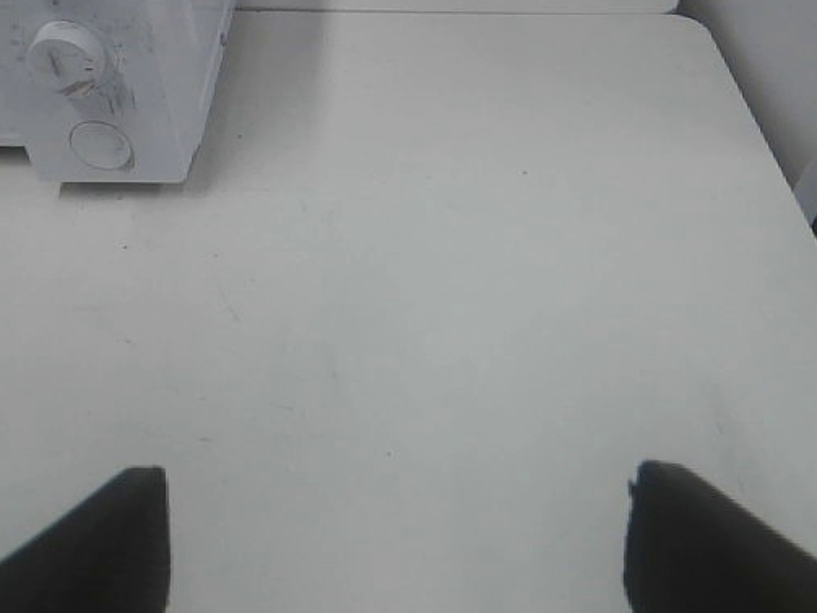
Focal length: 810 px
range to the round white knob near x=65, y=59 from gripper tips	39.1 cm.
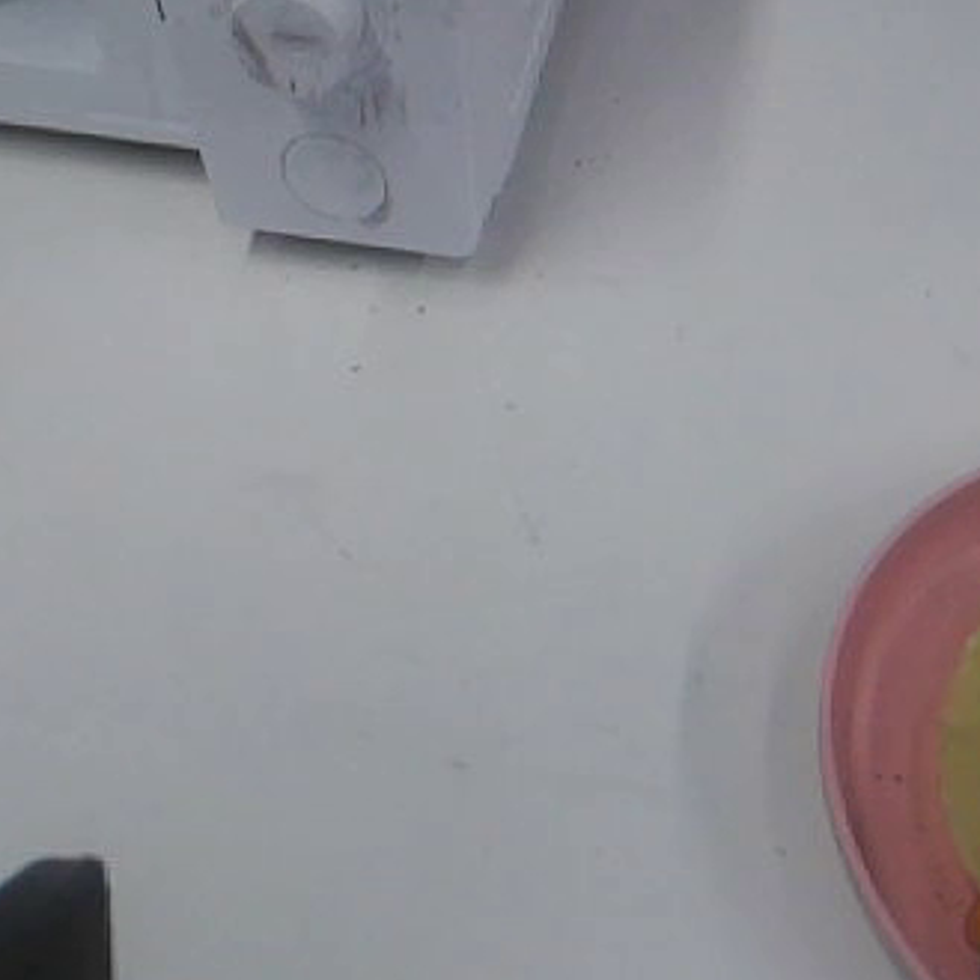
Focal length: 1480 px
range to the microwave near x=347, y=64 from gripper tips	36.7 cm.
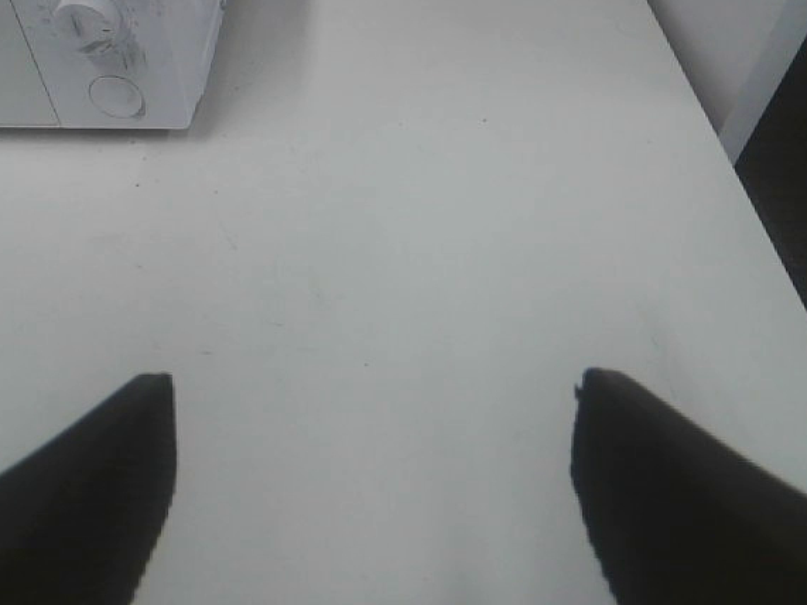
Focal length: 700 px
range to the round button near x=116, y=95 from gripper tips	43.2 cm.
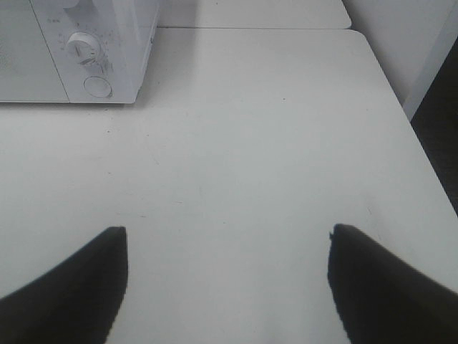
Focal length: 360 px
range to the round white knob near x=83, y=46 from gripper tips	38.9 cm.
